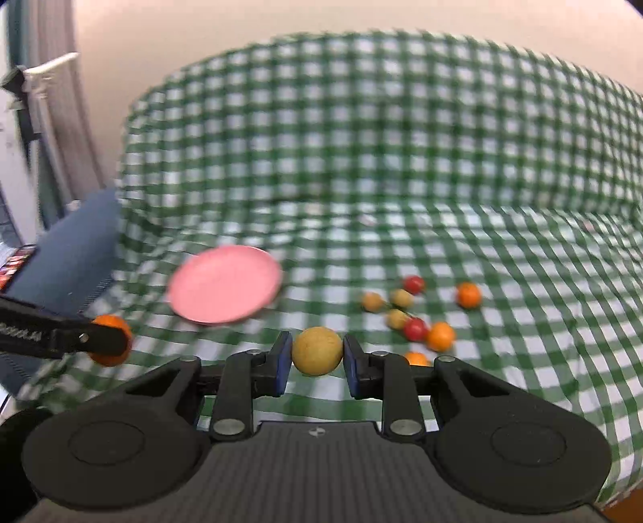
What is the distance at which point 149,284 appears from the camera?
21.26 inches

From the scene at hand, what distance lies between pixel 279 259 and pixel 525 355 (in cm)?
45.0

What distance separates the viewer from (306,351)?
12.3cm

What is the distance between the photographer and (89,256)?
46.7 centimetres

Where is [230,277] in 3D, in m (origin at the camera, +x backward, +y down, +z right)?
(-0.535, 0.014, -0.160)

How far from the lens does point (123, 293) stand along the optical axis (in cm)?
50.7

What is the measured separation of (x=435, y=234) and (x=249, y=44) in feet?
2.11

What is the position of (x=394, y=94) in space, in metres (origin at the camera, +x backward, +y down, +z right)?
(-0.576, -0.391, 0.171)

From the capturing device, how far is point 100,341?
0.15 meters

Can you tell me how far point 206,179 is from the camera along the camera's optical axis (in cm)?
68.6

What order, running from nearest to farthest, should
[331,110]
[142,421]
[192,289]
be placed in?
[142,421] < [192,289] < [331,110]

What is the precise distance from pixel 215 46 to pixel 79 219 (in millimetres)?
629

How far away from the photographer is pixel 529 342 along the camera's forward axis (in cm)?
34.6

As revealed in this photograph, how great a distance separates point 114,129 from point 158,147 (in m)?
0.49

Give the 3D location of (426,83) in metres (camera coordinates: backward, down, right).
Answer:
(-0.557, -0.422, 0.248)

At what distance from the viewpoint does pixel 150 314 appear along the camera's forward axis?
0.47 meters

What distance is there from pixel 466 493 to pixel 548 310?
497mm

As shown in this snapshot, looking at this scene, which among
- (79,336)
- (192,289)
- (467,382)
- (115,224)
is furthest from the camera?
(115,224)

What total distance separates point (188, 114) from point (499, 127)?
770 mm

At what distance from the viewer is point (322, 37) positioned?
1.831ft

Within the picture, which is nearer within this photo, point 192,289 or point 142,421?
point 142,421

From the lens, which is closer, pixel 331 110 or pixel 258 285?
pixel 258 285

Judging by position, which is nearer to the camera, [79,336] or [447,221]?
[79,336]
